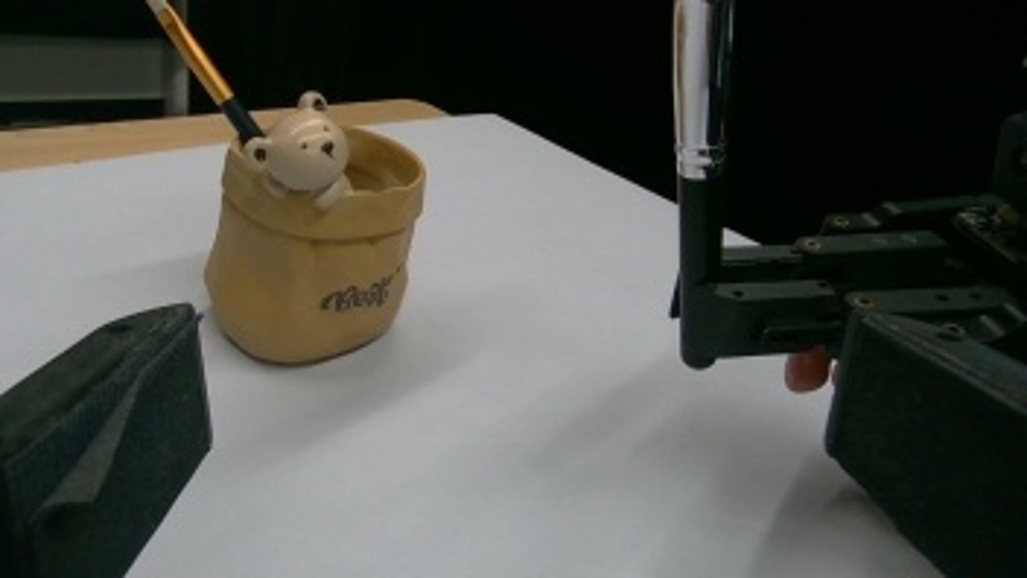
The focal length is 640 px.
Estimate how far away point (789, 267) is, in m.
0.20
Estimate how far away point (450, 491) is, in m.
0.23
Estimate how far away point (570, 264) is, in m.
0.40
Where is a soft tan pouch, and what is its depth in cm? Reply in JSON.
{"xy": [307, 272], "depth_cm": 23.5}
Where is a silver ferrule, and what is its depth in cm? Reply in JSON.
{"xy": [704, 13], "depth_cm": 14.1}
